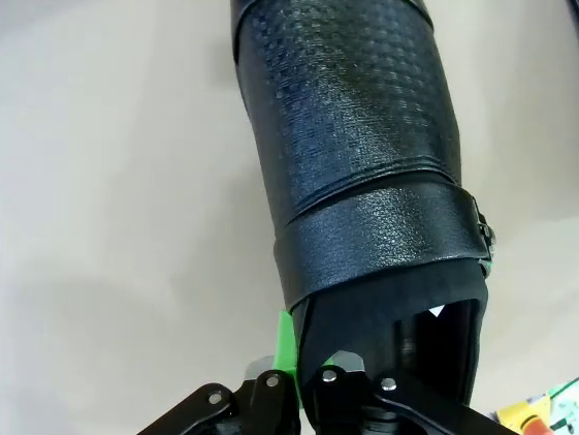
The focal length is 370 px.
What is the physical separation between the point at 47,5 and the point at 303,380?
206 mm

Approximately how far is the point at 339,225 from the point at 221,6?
11.9 centimetres

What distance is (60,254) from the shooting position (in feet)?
0.604

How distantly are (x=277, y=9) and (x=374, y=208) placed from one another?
0.077m

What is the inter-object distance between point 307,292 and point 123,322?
0.477ft

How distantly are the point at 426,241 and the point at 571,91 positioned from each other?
172 millimetres

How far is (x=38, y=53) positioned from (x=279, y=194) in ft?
0.495

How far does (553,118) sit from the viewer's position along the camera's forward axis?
0.176m

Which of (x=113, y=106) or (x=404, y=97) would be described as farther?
(x=113, y=106)

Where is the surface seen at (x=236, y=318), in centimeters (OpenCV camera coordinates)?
(-2.9, 5.6, 20.2)

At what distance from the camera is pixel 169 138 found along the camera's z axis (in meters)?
0.170

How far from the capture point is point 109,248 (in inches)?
7.27

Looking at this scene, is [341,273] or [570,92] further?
[570,92]

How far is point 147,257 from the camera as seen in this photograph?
18.8 centimetres

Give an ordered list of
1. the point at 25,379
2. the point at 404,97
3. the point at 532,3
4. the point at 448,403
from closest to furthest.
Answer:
the point at 448,403, the point at 404,97, the point at 532,3, the point at 25,379

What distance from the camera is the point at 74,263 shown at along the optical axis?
18.6 centimetres

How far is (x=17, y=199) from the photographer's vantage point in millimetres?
172

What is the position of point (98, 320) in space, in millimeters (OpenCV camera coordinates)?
(-114, 60, 198)

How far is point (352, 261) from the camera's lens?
9.9 cm

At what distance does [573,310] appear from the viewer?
0.735 feet

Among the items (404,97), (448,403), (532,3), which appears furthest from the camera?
(532,3)

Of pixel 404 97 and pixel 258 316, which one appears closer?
pixel 404 97

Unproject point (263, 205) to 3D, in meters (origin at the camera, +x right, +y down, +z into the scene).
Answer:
(-0.013, -0.006, 0.183)
